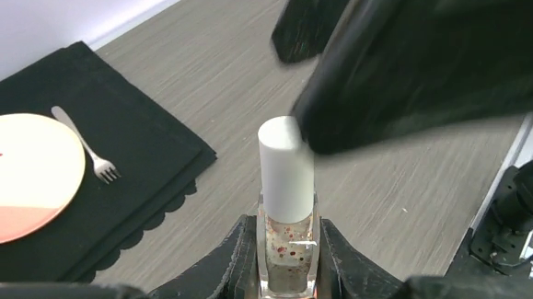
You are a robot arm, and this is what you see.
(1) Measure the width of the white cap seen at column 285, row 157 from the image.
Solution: roughly 1.5 centimeters
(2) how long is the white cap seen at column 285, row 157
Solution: roughly 3.1 centimeters
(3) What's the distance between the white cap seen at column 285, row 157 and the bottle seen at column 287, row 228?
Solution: roughly 2.5 centimeters
